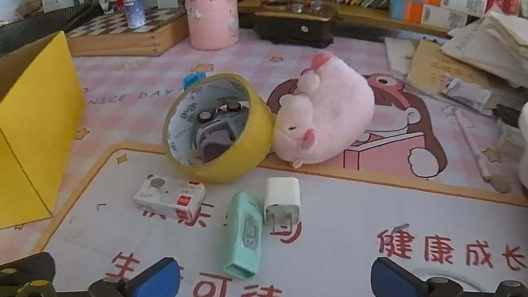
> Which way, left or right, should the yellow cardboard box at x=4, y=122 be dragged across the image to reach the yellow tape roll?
right
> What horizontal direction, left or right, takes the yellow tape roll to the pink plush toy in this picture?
right
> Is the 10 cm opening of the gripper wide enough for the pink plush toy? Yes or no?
yes
